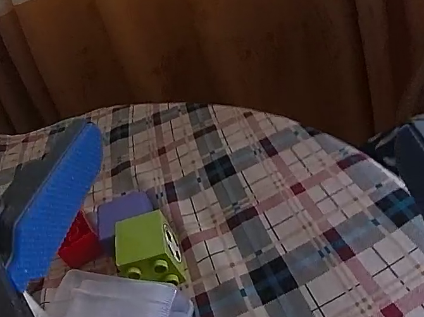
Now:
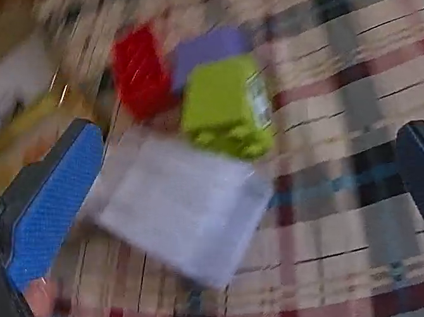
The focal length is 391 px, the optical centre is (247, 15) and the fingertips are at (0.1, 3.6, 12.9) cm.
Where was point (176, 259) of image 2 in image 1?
out of view
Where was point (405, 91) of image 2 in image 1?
[284, 222]
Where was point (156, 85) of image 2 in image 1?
[85, 237]
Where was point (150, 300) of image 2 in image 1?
out of view
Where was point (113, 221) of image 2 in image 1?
out of view
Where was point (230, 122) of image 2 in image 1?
[154, 257]
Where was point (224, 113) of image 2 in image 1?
[148, 251]
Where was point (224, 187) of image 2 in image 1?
[158, 301]
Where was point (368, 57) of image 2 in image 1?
[252, 204]
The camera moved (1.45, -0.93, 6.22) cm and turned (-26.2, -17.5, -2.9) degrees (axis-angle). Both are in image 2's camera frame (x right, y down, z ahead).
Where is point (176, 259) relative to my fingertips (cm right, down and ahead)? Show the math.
In image 1: out of view, so can't triangulate
Depth ≈ 12.6 cm
Right of the camera ≈ -2.7 cm
Down from the camera ≈ 9.3 cm
Offset = (right, down, depth) - fingertips = (-2.7, 9.3, 12.6) - (0.1, 3.6, 12.9) = (-2.8, 5.7, -0.3) cm
Between the fingers? no
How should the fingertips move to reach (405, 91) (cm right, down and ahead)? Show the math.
In image 1: (284, 222)
Lens distortion: too large to triangulate
Depth ≈ 16.1 cm
Right of the camera ≈ 7.0 cm
Down from the camera ≈ 3.4 cm
Offset = (right, down, depth) - fingertips = (7.0, 3.4, 16.1) - (0.1, 3.6, 12.9) = (6.9, -0.2, 3.2) cm
Between the fingers? no
